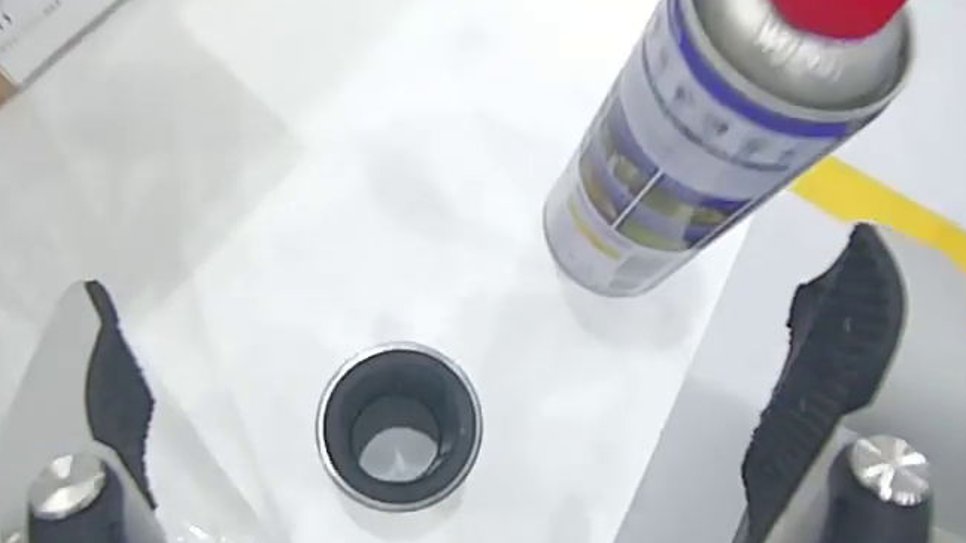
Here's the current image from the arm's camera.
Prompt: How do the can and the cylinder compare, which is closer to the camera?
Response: the can

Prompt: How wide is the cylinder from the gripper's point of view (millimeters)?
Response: 49 millimetres

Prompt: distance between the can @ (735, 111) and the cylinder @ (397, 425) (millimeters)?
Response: 181 millimetres

